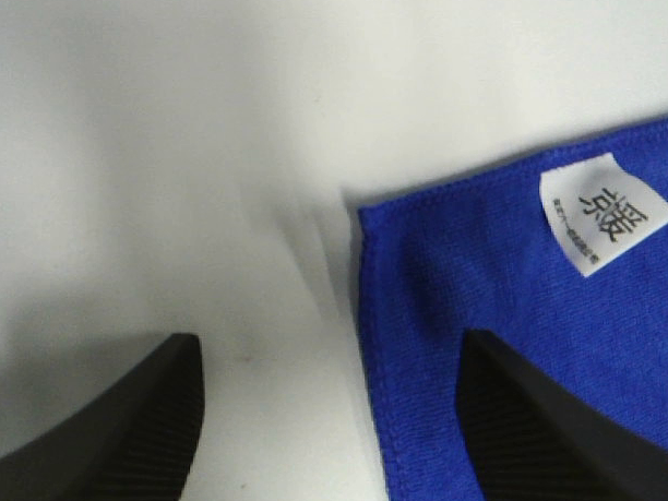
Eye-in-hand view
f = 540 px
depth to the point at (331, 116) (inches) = 5.1
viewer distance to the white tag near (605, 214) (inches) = 5.5
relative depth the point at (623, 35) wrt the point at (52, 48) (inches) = 1.7
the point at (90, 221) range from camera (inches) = 4.6
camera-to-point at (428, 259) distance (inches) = 5.5
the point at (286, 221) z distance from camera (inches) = 5.1
